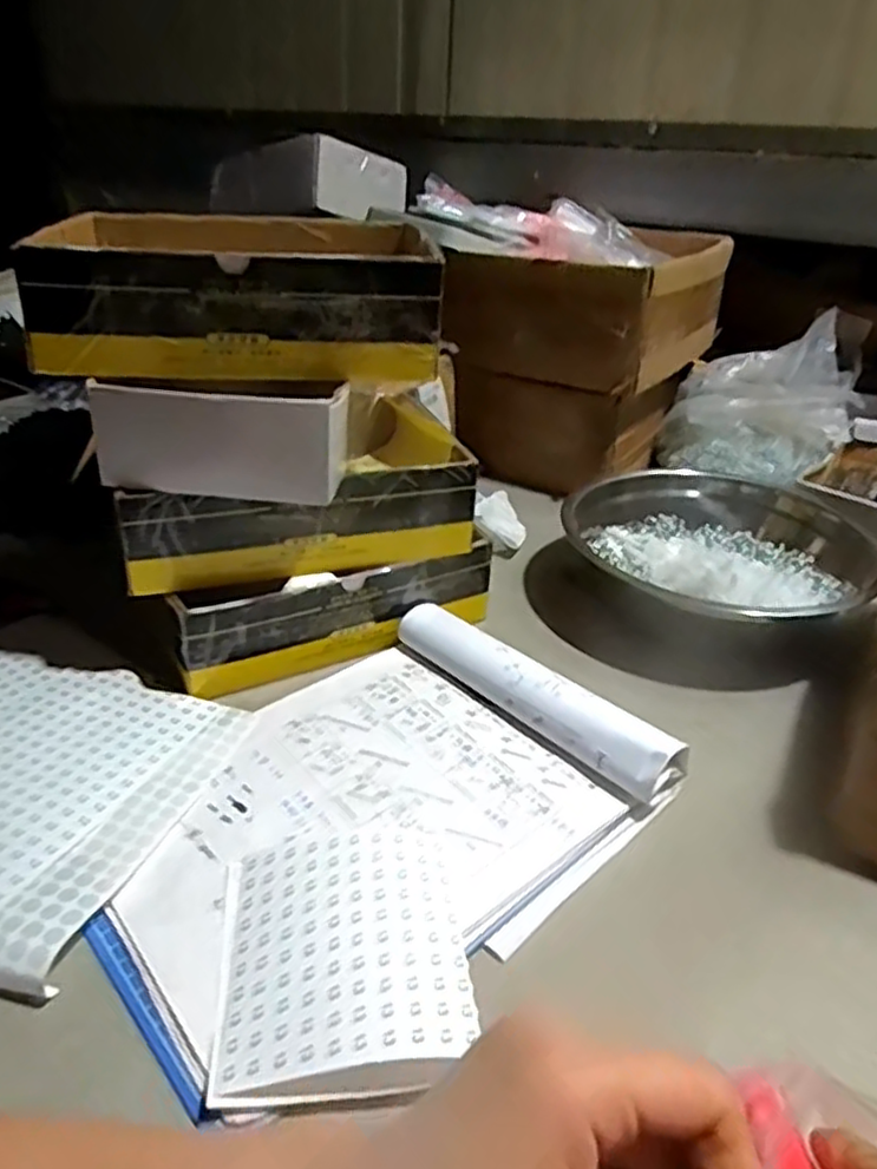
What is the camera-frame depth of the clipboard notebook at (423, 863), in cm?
46.8
